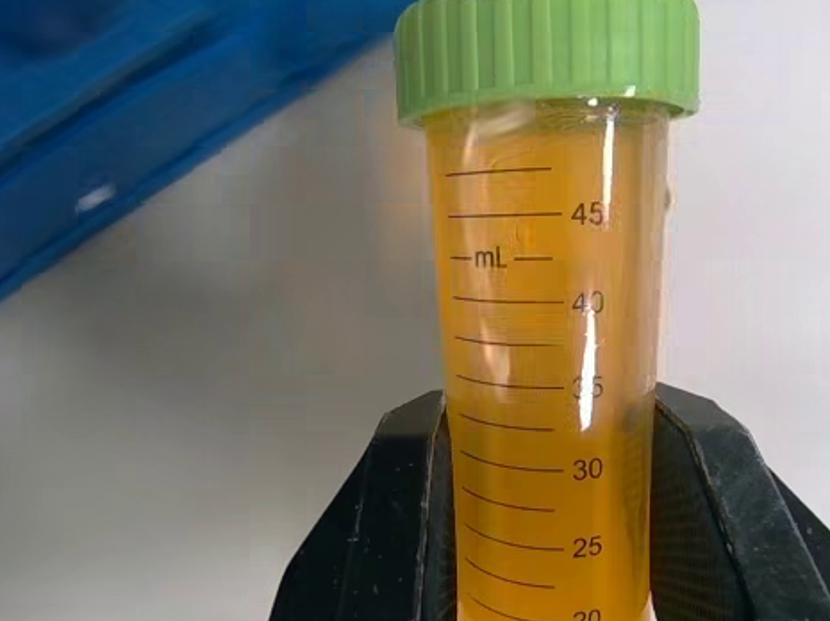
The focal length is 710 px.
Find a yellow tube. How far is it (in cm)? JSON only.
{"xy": [547, 190], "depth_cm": 7.5}
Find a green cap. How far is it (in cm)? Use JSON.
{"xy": [543, 34], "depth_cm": 7.0}
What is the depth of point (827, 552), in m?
0.064
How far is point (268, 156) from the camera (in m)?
0.138
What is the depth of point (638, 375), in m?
0.082
